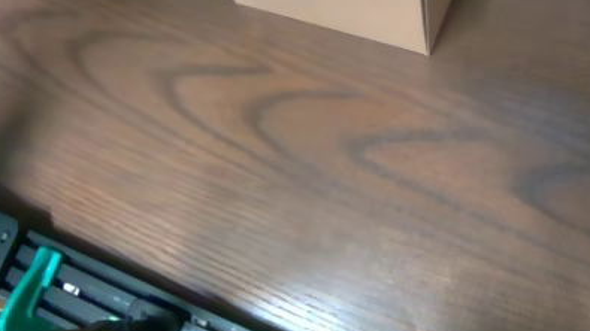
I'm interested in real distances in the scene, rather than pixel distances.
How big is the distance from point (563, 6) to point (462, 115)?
126 millimetres

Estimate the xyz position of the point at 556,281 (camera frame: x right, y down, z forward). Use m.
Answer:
(0.191, 0.085, 0.329)

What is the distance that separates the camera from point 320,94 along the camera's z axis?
0.421m

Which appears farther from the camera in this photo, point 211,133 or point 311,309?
point 211,133

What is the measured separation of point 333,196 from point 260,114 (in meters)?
0.100

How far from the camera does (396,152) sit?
1.275ft

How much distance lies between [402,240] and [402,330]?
67 mm

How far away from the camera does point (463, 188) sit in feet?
1.200

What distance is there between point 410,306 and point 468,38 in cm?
22.6

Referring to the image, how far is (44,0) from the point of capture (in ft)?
1.770

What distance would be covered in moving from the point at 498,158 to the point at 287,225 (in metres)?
0.177

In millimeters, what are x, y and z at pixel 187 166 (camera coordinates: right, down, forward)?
(-92, 1, 443)

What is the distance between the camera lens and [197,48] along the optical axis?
470 mm

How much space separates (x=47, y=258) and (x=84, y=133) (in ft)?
0.395

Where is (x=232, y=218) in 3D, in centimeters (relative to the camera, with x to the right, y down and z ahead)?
(-5.1, 4.5, 41.8)

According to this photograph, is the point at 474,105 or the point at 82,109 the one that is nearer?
the point at 474,105

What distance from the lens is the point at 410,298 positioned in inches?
14.10

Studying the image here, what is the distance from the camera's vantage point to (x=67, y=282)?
428 mm

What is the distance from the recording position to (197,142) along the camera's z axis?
445 millimetres

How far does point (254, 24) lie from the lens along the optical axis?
0.458m

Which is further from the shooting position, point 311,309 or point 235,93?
point 235,93

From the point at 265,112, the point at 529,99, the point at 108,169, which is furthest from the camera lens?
the point at 108,169

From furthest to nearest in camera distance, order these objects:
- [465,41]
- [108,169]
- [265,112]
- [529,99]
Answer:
[108,169] → [265,112] → [465,41] → [529,99]
